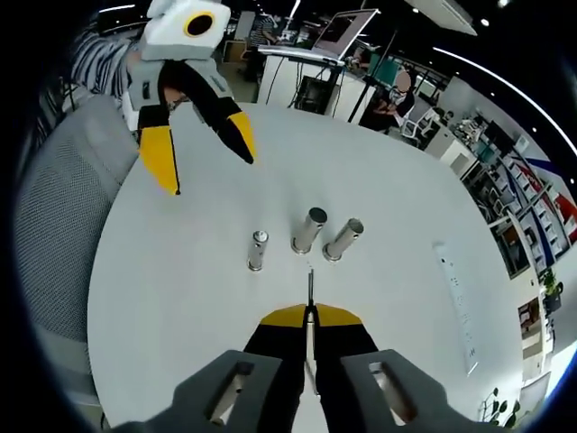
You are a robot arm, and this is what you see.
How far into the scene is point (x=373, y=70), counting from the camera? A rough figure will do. 122 centimeters
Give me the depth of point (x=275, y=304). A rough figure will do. 19 centimeters
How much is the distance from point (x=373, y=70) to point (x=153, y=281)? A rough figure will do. 195 centimeters
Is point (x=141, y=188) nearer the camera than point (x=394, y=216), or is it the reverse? point (x=141, y=188)
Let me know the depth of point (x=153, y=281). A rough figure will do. 16 centimeters
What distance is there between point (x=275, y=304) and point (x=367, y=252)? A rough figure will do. 15 centimeters
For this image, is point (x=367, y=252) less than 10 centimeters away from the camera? no
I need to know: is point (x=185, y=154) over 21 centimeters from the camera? yes
